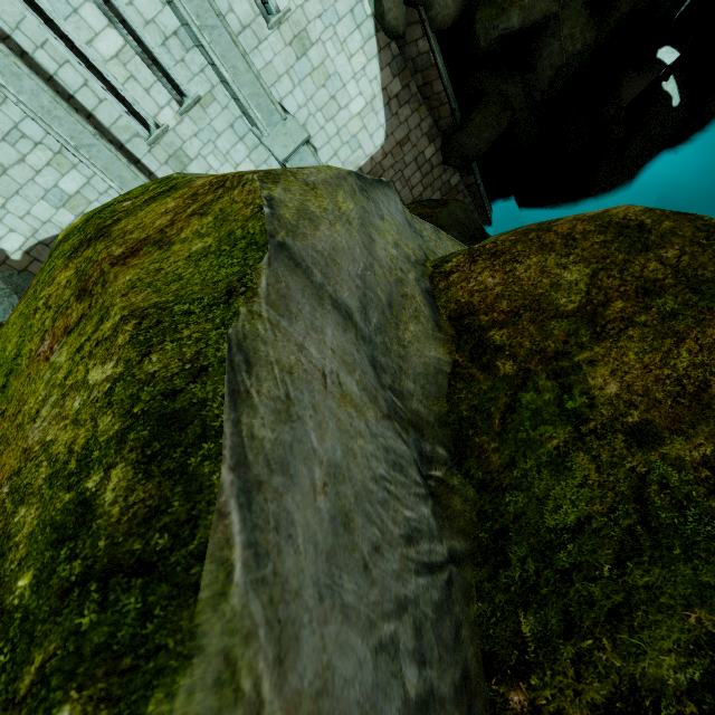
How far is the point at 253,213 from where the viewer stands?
1374 millimetres

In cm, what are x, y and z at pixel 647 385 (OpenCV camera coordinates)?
(122, 12, 150)

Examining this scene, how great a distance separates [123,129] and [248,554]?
9147 mm

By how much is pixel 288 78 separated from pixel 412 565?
391 inches

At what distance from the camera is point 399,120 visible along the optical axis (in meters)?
9.66

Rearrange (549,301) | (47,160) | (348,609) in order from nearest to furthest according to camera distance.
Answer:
(348,609)
(549,301)
(47,160)

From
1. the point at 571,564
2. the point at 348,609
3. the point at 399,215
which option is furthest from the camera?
the point at 399,215

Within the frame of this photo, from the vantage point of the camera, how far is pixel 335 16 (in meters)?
7.84

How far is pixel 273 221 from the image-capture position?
137 centimetres

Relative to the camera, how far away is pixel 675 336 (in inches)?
61.0

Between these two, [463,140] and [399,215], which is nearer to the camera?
[399,215]

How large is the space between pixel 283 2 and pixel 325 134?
2.46 meters

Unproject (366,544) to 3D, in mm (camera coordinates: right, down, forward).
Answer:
(27, 539, 1029)

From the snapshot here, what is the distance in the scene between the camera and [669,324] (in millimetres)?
1580

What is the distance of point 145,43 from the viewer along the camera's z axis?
21.6ft

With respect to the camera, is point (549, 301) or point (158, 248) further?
point (549, 301)

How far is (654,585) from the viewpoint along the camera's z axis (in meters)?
1.20

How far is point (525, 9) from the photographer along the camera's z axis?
24.8 feet

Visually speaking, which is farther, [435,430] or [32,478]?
[435,430]

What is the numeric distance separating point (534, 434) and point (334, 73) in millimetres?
9880

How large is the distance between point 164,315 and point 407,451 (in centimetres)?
96

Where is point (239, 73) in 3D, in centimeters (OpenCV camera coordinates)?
(-234, -564, 709)

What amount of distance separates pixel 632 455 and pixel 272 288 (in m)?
1.51
